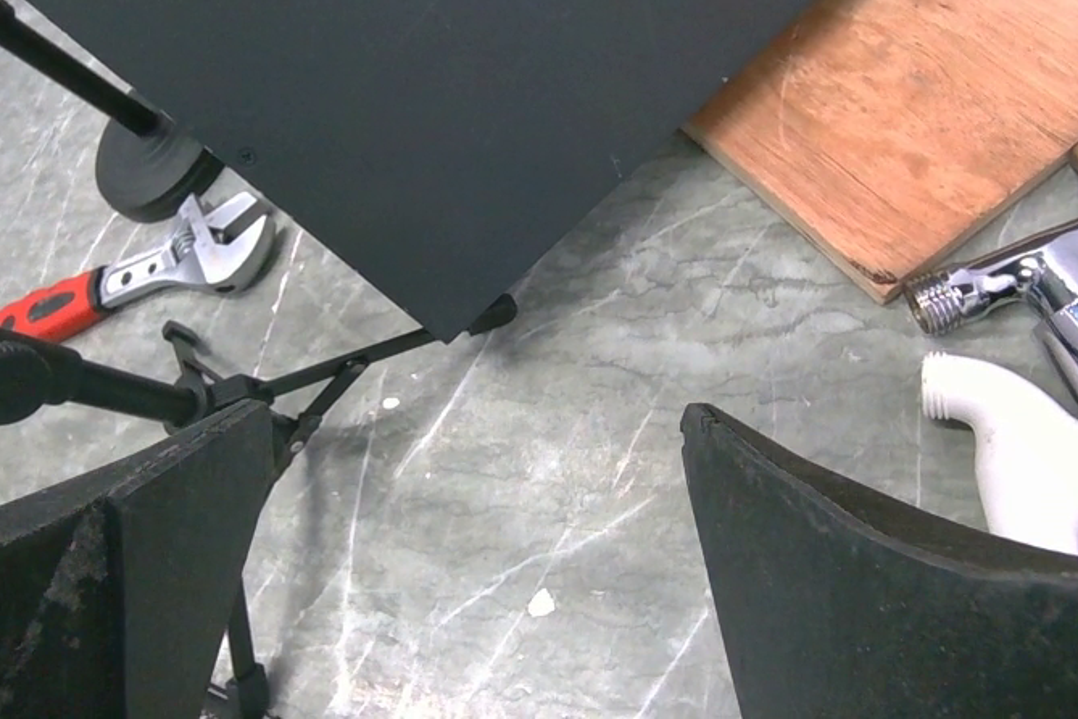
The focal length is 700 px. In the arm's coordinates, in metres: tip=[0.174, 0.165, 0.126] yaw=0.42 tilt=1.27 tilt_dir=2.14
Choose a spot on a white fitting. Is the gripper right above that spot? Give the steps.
White fitting: pixel (1044, 453)
Going straight down, the gripper lands at: (631, 490)
Gap right in the image ≈ 0.119 m
Gap up in the image ≈ -0.002 m
Image right, in the arm's axes = (cos(yaw), sin(yaw)) = (cos(0.42), sin(0.42)) = (0.913, 0.408)
Image up, in the arm's axes = (-sin(yaw), cos(yaw)) = (-0.408, 0.913)
Move = gap right * image right + gap up * image up = 0.119 * (0.913, 0.408) + (-0.002) * (-0.408, 0.913) = (0.109, 0.047) m
New position = tip + move = (0.174, 0.165) + (0.109, 0.047) = (0.283, 0.212) m
Length of the move = sqrt(0.109^2 + 0.047^2) = 0.119 m
Lined up (within 0.02 m)? 0.119 >= 0.02, so no
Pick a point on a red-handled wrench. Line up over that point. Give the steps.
Red-handled wrench: pixel (126, 284)
Going straight down, the gripper lands at: (631, 490)
Gap right in the image ≈ -0.280 m
Gap up in the image ≈ 0.131 m
Image right, in the arm's axes = (cos(yaw), sin(yaw)) = (cos(0.42), sin(0.42)) = (0.913, 0.408)
Image up, in the arm's axes = (-sin(yaw), cos(yaw)) = (-0.408, 0.913)
Move = gap right * image right + gap up * image up = -0.280 * (0.913, 0.408) + 0.131 * (-0.408, 0.913) = (-0.309, 0.005) m
New position = tip + move = (0.174, 0.165) + (-0.309, 0.005) = (-0.135, 0.170) m
Length of the move = sqrt((-0.309)^2 + 0.005^2) = 0.309 m
Lined up before moving (within 0.02 m)? 0.309 >= 0.02, so no
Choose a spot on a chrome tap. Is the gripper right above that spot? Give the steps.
Chrome tap: pixel (1077, 292)
Going straight down, the gripper lands at: (631, 490)
Gap right in the image ≈ 0.137 m
Gap up in the image ≈ 0.043 m
Image right, in the arm's axes = (cos(yaw), sin(yaw)) = (cos(0.42), sin(0.42)) = (0.913, 0.408)
Image up, in the arm's axes = (-sin(yaw), cos(yaw)) = (-0.408, 0.913)
Move = gap right * image right + gap up * image up = 0.137 * (0.913, 0.408) + 0.043 * (-0.408, 0.913) = (0.108, 0.095) m
New position = tip + move = (0.174, 0.165) + (0.108, 0.095) = (0.282, 0.260) m
Length of the move = sqrt(0.108^2 + 0.095^2) = 0.144 m
Lined up (within 0.02 m)? 0.144 >= 0.02, so no
